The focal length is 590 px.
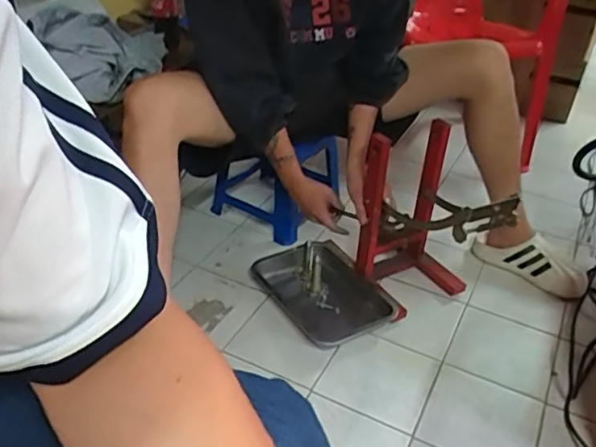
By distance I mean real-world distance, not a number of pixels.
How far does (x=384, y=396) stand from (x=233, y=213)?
612mm

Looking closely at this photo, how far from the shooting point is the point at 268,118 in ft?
3.797

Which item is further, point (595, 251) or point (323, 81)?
point (595, 251)

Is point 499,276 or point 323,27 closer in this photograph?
point 323,27

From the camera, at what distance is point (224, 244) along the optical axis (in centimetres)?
144.2

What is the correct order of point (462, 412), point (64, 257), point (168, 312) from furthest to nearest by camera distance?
point (462, 412), point (168, 312), point (64, 257)

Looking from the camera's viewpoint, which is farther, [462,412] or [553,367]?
[553,367]

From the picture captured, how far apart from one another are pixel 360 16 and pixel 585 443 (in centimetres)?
84.6

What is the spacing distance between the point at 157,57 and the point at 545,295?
98.2 cm

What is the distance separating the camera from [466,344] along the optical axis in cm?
122.3

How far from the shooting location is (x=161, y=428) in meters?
0.303

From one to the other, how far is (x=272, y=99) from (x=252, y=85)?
0.049 meters

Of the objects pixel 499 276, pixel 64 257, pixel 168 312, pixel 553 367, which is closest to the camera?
pixel 64 257

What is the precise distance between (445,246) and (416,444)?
578 mm

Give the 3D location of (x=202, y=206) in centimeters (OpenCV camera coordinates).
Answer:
(-24.1, -4.2, 149.8)

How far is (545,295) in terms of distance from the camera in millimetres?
1344

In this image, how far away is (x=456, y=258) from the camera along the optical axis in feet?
4.794

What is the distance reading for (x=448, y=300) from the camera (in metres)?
1.312

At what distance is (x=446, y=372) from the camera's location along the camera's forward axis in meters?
1.161

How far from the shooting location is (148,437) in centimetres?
30.1

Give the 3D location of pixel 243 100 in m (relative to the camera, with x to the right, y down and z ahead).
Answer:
(-0.105, -0.235, 1.131)

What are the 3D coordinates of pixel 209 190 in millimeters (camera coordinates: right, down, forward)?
(-221, -83, 1474)
